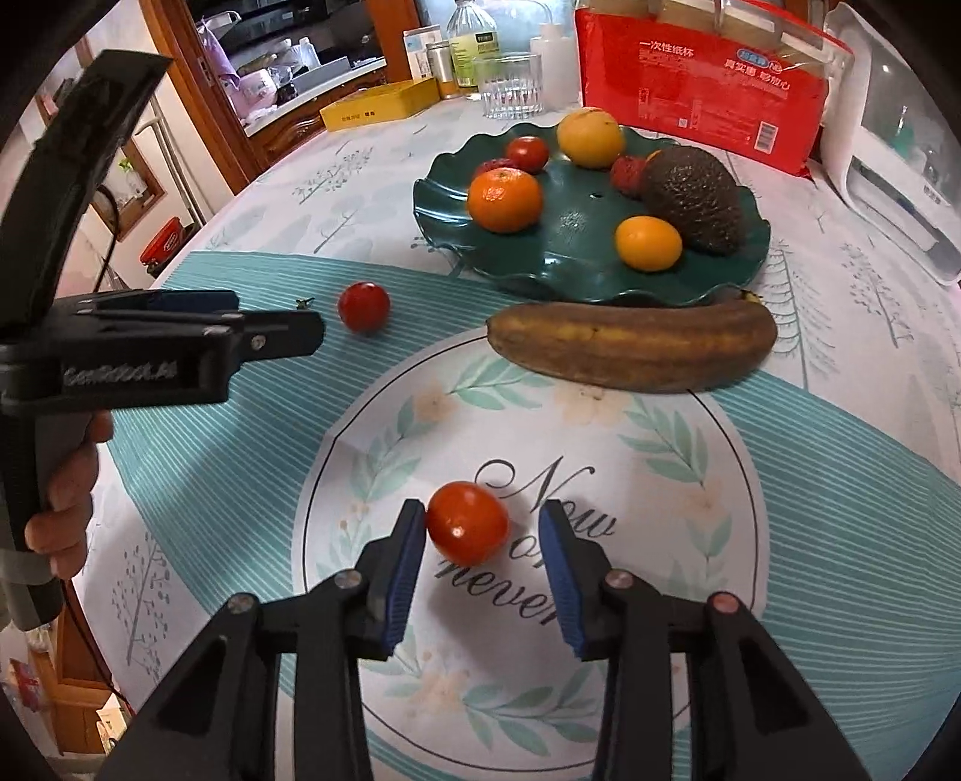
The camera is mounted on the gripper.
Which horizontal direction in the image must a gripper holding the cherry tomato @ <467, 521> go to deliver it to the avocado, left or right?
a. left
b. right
b. right

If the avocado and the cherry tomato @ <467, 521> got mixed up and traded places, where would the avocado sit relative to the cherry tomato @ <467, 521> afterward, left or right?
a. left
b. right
a. left

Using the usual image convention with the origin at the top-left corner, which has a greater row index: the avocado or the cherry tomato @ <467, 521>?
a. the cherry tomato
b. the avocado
a. the cherry tomato

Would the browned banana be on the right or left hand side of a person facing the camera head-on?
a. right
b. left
b. left

